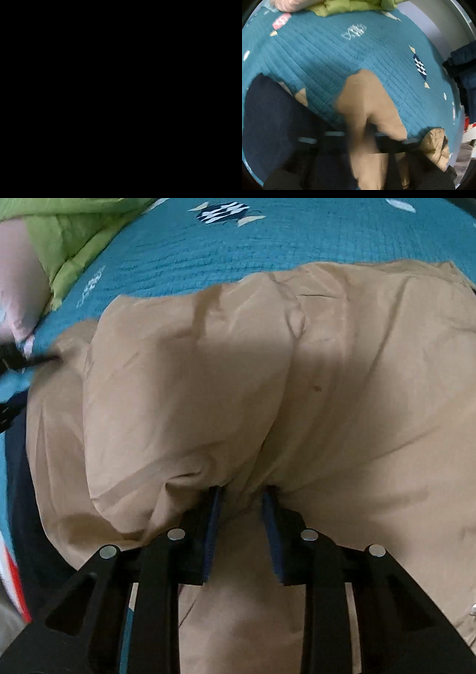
The teal quilted bed seen at (332, 58) has a depth from the camera of 17 cm.
The spot at (432, 70) sits 30 cm from the camera.
Between the teal quilted bed seen at (332, 58) and the spot at (395, 44), the distance is 20 cm.
The spot at (427, 111) has a depth from the camera of 23 cm.
The spot at (407, 60) is at a depth of 24 cm.
The spot at (295, 84) lies at roughly 14 cm from the camera.
A string stretched from the spot at (402, 47) to the spot at (407, 60) would measure 5 cm.
